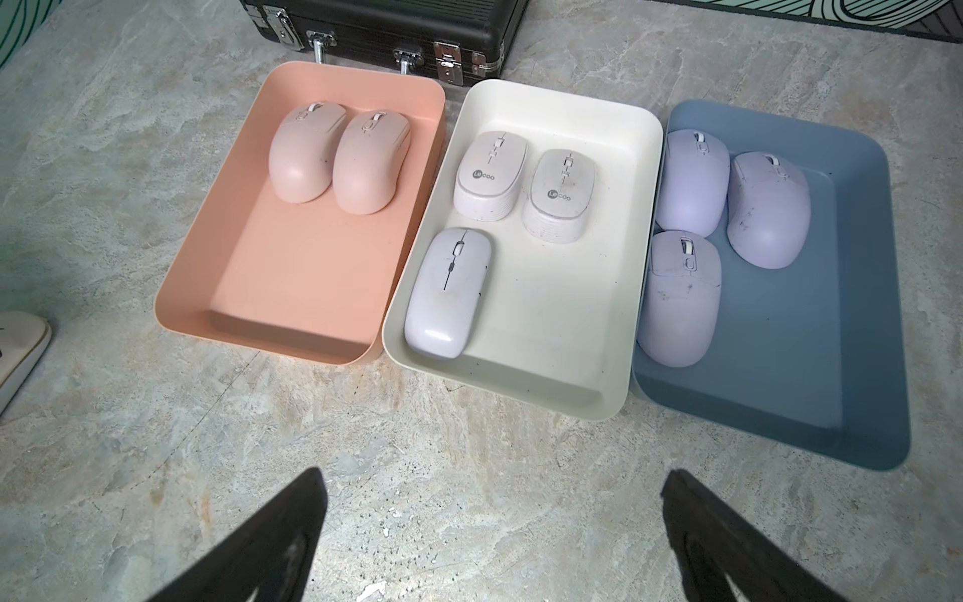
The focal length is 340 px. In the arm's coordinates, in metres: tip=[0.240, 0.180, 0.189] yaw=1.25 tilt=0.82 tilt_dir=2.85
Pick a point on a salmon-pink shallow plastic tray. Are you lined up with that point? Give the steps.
Salmon-pink shallow plastic tray: pixel (292, 271)
Going straight down, the gripper lands at: (495, 455)
Gap right in the picture ≈ -0.195 m
Gap up in the picture ≈ 0.149 m
Picture right, in the arm's axes = (cos(yaw), sin(yaw)) = (cos(1.25), sin(1.25)) = (0.315, 0.949)
Picture up, in the arm's axes = (-sin(yaw), cos(yaw)) = (-0.949, 0.315)
Move = gap right × picture right + gap up × picture up = -0.195 × (0.315, 0.949) + 0.149 × (-0.949, 0.315) = (-0.203, -0.138) m
Goal = tip + move = (0.240, 0.180) + (-0.203, -0.138) = (0.037, 0.042) m
Length of the move = √((-0.203)² + (-0.138)²) = 0.245 m
Lined up (within 0.02 m)? 0.245 ≥ 0.02, so no
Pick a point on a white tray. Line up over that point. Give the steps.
White tray: pixel (563, 312)
Going straight down, the gripper lands at: (495, 455)
Gap right in the picture ≈ 0.060 m
Gap up in the picture ≈ 0.111 m
Picture right, in the arm's axes = (cos(yaw), sin(yaw)) = (cos(1.25), sin(1.25)) = (0.315, 0.949)
Picture up, in the arm's axes = (-sin(yaw), cos(yaw)) = (-0.949, 0.315)
Move = gap right × picture right + gap up × picture up = 0.060 × (0.315, 0.949) + 0.111 × (-0.949, 0.315) = (-0.086, 0.092) m
Goal = tip + move = (0.240, 0.180) + (-0.086, 0.092) = (0.154, 0.272) m
Length of the move = √((-0.086)² + 0.092²) = 0.126 m
Lined up to begin with (within 0.02 m)? 0.126 ≥ 0.02, so no
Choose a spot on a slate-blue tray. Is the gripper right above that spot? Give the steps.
Slate-blue tray: pixel (782, 353)
Going straight down, the gripper lands at: (495, 455)
Gap right in the picture ≈ 0.243 m
Gap up in the picture ≈ 0.077 m
Picture right, in the arm's axes = (cos(yaw), sin(yaw)) = (cos(1.25), sin(1.25)) = (0.315, 0.949)
Picture up, in the arm's axes = (-sin(yaw), cos(yaw)) = (-0.949, 0.315)
Move = gap right × picture right + gap up × picture up = 0.243 × (0.315, 0.949) + 0.077 × (-0.949, 0.315) = (0.003, 0.255) m
Goal = tip + move = (0.240, 0.180) + (0.003, 0.255) = (0.243, 0.435) m
Length of the move = √(0.003² + 0.255²) = 0.255 m
Lined up (within 0.02 m)? 0.255 ≥ 0.02, so no
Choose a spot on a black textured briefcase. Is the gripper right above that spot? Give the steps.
Black textured briefcase: pixel (386, 21)
Going straight down, the gripper lands at: (495, 455)
Gap right in the picture ≈ -0.111 m
Gap up in the picture ≈ 0.378 m
Picture right, in the arm's axes = (cos(yaw), sin(yaw)) = (cos(1.25), sin(1.25)) = (0.315, 0.949)
Picture up, in the arm's axes = (-sin(yaw), cos(yaw)) = (-0.949, 0.315)
Move = gap right × picture right + gap up × picture up = -0.111 × (0.315, 0.949) + 0.378 × (-0.949, 0.315) = (-0.394, 0.014) m
Goal = tip + move = (0.240, 0.180) + (-0.394, 0.014) = (-0.154, 0.194) m
Length of the move = √((-0.394)² + 0.014²) = 0.394 m
Lined up (within 0.02 m)? 0.394 ≥ 0.02, so no
